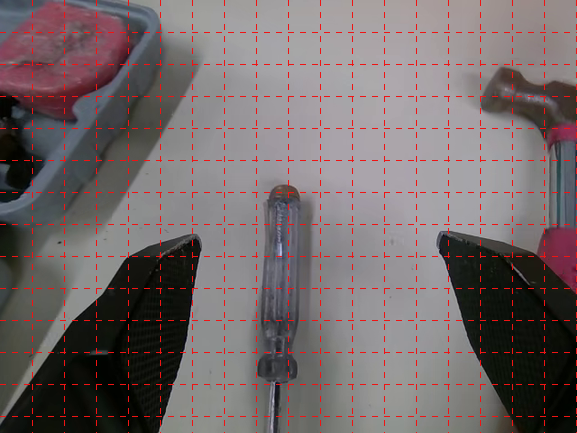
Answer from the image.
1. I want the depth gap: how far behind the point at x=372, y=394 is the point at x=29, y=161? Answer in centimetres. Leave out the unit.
3.1
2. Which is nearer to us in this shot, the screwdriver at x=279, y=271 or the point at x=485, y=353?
point at x=485, y=353
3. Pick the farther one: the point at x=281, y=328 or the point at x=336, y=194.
point at x=336, y=194
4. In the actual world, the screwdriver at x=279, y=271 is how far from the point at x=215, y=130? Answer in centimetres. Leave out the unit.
7.5
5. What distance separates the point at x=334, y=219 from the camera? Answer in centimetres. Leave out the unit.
14.5
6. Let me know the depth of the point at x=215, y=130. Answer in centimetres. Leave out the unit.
16.4
